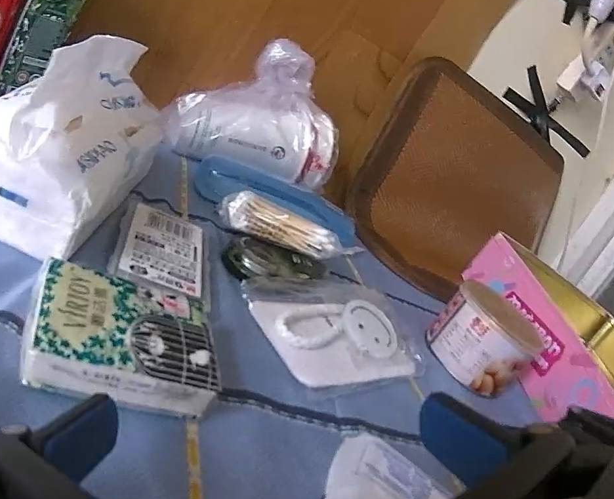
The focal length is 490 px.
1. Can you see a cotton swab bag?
Yes.
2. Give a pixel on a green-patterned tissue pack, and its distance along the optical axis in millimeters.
<114, 336>, 172 mm
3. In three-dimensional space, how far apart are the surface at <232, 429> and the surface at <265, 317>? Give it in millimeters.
About 90 mm.
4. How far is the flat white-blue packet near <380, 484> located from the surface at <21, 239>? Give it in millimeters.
About 204 mm.
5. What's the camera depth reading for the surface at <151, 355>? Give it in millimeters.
About 176 mm.
